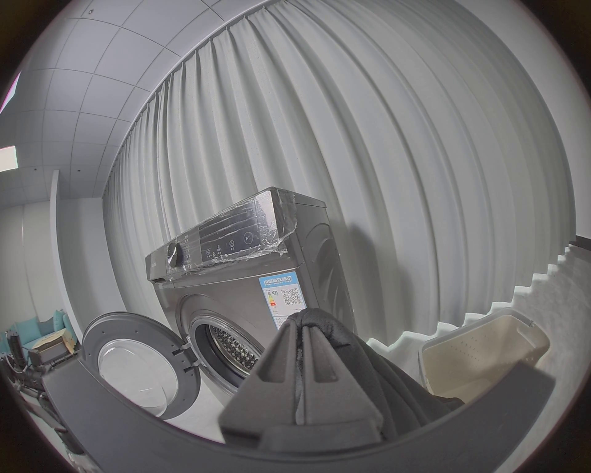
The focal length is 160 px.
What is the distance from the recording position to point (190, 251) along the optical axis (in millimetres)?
314

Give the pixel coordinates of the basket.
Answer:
(486, 351)

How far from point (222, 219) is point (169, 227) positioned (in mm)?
1224

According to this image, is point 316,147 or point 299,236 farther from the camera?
point 316,147

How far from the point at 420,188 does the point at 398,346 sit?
2.762 ft

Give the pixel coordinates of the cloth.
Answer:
(382, 382)

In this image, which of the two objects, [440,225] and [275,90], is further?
[275,90]

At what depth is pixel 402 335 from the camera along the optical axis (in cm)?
72.6

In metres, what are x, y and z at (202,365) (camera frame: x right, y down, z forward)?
(-0.352, 0.486, 0.438)

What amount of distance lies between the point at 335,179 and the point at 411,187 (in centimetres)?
35.8

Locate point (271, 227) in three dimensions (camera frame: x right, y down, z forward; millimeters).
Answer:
(-37, -12, 231)

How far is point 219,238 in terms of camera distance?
0.28m

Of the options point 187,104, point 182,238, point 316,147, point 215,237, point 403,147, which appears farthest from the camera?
point 187,104

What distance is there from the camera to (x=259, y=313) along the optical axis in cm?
27.2

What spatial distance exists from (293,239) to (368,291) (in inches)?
27.15

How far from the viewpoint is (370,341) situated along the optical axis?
78.8 centimetres

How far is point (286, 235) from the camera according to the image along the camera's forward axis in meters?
0.23

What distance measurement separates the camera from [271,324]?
26.7 cm

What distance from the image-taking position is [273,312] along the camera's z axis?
260 mm
